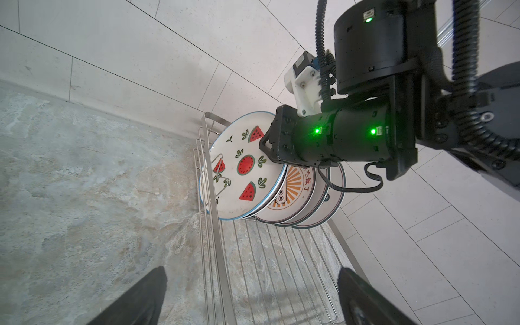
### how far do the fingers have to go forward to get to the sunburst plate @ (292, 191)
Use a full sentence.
For the fingertips to be even with the sunburst plate @ (292, 191), the arm must advance 27.4cm.

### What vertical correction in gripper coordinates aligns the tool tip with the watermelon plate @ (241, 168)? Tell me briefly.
You'd move 5.9cm down.

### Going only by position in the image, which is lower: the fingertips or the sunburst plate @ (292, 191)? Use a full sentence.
In the image, the fingertips appear lower than the sunburst plate @ (292, 191).

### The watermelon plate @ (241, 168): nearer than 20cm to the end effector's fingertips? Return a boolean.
False

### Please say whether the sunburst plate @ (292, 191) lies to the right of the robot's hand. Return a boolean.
True

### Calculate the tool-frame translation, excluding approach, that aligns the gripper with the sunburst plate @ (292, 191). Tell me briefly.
You'd move 9.4cm right and 12.3cm down.

